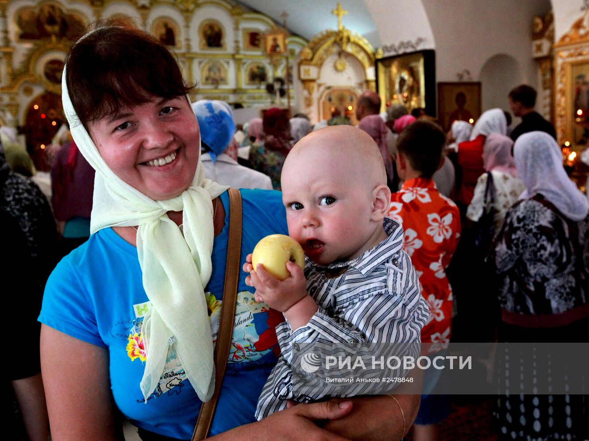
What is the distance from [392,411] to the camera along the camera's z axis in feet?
4.43

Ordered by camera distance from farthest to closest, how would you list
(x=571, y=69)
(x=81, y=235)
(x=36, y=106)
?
(x=36, y=106), (x=571, y=69), (x=81, y=235)

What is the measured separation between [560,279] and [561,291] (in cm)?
8

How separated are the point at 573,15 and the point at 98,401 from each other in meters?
9.21

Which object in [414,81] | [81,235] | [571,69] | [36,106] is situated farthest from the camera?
[36,106]

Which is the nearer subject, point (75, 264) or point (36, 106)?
point (75, 264)

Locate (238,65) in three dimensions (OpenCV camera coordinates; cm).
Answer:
(-207, -573, 1908)

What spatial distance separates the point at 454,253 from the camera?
424 centimetres

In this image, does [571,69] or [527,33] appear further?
[527,33]

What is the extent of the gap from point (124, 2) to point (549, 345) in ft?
59.3

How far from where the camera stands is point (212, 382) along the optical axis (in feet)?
4.45

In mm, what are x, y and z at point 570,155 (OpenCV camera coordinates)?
(3186, -755, 5990)

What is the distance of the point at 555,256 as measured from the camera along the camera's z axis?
304cm

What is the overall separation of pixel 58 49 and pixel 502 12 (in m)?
13.5

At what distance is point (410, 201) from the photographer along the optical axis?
9.62 feet

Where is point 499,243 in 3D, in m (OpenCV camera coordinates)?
(1.27, 0.14, 3.22)

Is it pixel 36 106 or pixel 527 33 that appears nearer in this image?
pixel 527 33

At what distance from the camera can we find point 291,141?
547 centimetres

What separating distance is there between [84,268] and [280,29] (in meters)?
18.9

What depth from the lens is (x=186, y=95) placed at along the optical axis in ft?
4.95

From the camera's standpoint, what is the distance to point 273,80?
63.7 ft

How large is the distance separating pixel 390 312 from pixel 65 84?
1030 mm

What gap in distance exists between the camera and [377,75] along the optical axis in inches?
479
